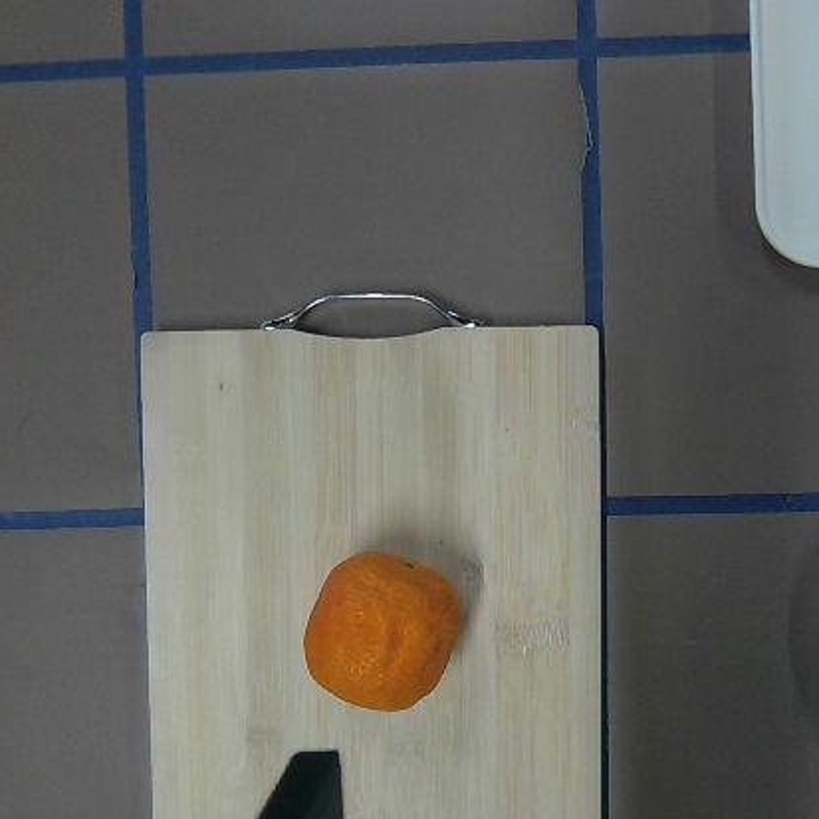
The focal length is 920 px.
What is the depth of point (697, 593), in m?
0.487
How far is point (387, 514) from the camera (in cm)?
48.5
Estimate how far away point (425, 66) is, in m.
0.479
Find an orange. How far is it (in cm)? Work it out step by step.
Location: (387, 619)
Edges: (353, 703), (409, 562)
Size in the image = √((409 - 353)² + (703 - 562)²) = 152 px
Real size ≈ 7.2 cm
Depth = focal length × real size / size in the image = 920 × 7.2 / 152 = 43.6 cm
